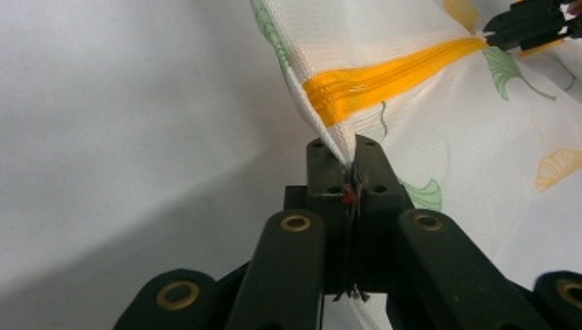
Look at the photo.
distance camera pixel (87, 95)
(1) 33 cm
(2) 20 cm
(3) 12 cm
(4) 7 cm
3
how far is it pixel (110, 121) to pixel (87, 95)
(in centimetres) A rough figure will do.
1 cm
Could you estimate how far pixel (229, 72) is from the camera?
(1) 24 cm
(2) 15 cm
2
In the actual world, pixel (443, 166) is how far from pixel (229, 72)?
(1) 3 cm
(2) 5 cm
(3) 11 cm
3
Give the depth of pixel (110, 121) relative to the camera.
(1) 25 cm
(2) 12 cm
2
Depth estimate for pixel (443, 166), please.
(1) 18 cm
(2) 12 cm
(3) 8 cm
1
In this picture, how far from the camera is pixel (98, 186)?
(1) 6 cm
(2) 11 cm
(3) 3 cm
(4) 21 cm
2
